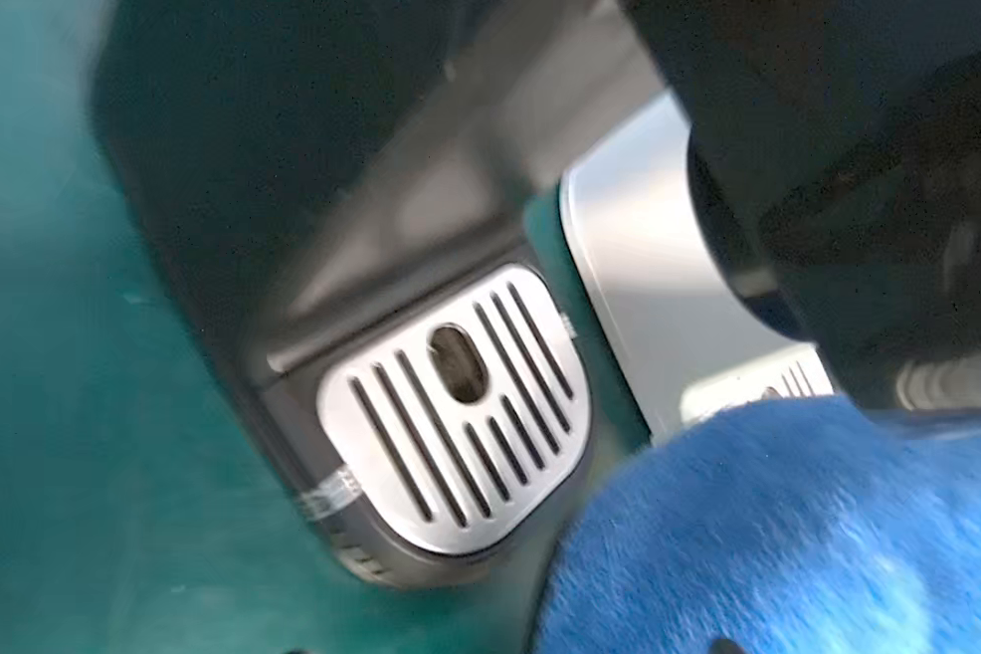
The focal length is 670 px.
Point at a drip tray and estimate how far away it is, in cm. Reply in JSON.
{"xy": [456, 412], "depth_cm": 20.8}
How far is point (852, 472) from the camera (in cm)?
14.4
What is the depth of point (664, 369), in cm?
27.4
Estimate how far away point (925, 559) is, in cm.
13.4
